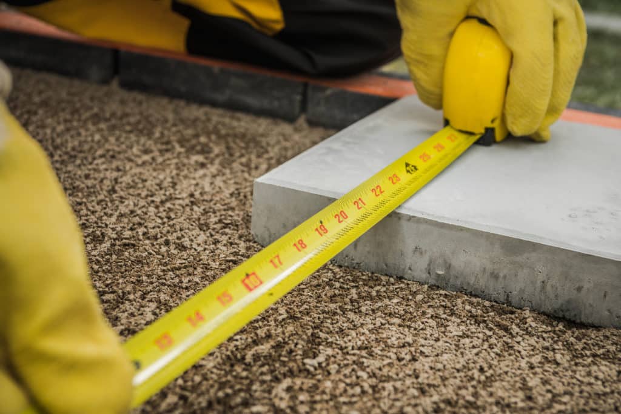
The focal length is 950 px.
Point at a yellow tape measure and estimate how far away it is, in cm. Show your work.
Pixel: (332, 221)
Edges: (133, 397), (509, 62)
Apparent size = √((509 − 133)² + (397 − 62)²) = 504 px
Physical size ≈ 34.5 cm
Depth = focal length × physical size / apparent size = 950 × 34.5 / 504 = 65.0 cm
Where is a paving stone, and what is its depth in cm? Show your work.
Pixel: (339, 105)
Edges: (306, 106), (393, 100)
Apparent size = √((393 − 306)² + (106 − 100)²) = 87 px
Physical size ≈ 8.9 cm
Depth = focal length × physical size / apparent size = 950 × 8.9 / 87 = 97.2 cm
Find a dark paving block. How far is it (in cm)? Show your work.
Pixel: (212, 85)
Edges: (119, 66), (303, 101)
Apparent size = √((303 − 119)² + (101 − 66)²) = 187 px
Physical size ≈ 19.5 cm
Depth = focal length × physical size / apparent size = 950 × 19.5 / 187 = 99.1 cm
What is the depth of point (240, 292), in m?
0.585
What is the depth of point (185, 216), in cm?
74.3
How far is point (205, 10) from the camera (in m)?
0.929
